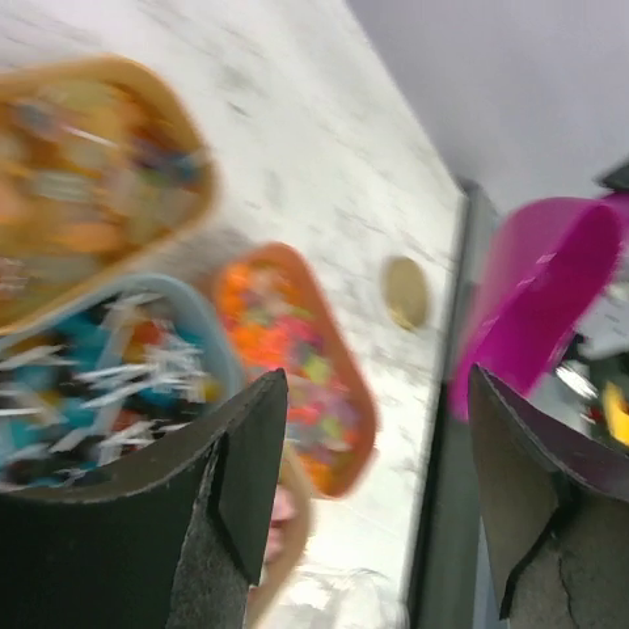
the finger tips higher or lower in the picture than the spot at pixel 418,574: higher
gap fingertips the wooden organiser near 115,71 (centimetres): 26.3
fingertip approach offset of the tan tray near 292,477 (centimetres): 5.5
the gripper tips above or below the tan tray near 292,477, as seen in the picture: above
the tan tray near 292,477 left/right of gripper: left
